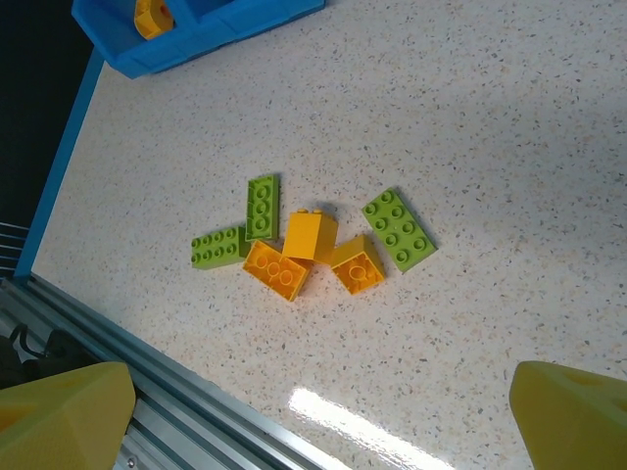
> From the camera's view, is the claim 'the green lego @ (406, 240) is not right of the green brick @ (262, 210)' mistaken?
Yes
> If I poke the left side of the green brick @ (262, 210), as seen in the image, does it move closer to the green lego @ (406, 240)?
Yes
